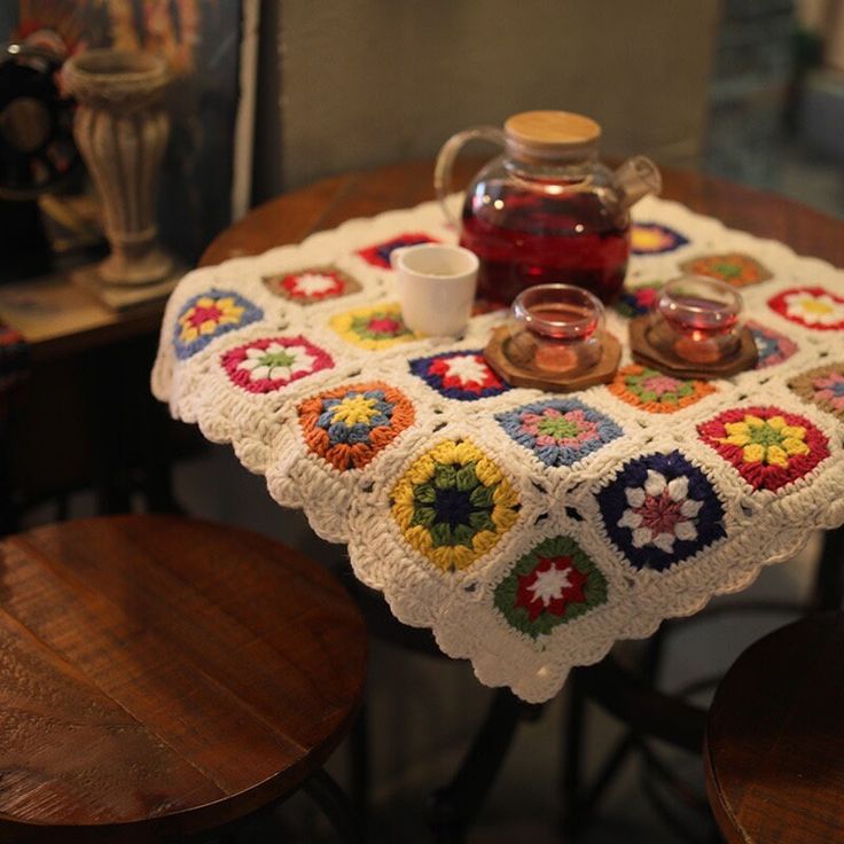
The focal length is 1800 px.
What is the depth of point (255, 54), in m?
1.728
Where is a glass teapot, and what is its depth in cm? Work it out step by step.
Pixel: (547, 205)
Edge pixels: (435, 176), (627, 228)
Apparent span = √((627 − 435)² + (228 − 176)²) = 199 px
Actual span ≈ 16.5 cm
Depth = focal length × actual span ÷ apparent span = 1800 × 16.5 ÷ 199 = 149.2 cm
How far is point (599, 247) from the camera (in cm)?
148.0
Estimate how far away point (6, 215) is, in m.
1.776
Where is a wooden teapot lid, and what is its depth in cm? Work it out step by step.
Pixel: (551, 134)
Edge pixels: (505, 133), (600, 135)
Apparent span = √((600 − 505)² + (135 − 133)²) = 95 px
Actual span ≈ 7.8 cm
Depth = focal length × actual span ÷ apparent span = 1800 × 7.8 ÷ 95 = 147.8 cm
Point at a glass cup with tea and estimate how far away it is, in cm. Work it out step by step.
Pixel: (555, 329)
Edge pixels: (509, 333), (603, 327)
Apparent span = √((603 − 509)² + (333 − 327)²) = 94 px
Actual span ≈ 7.3 cm
Depth = focal length × actual span ÷ apparent span = 1800 × 7.3 ÷ 94 = 139.8 cm
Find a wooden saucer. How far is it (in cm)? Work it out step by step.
Pixel: (545, 375)
Edge pixels: (486, 361), (615, 372)
Apparent span = √((615 − 486)² + (372 − 361)²) = 129 px
Actual span ≈ 9.9 cm
Depth = focal length × actual span ÷ apparent span = 1800 × 9.9 ÷ 129 = 138.1 cm
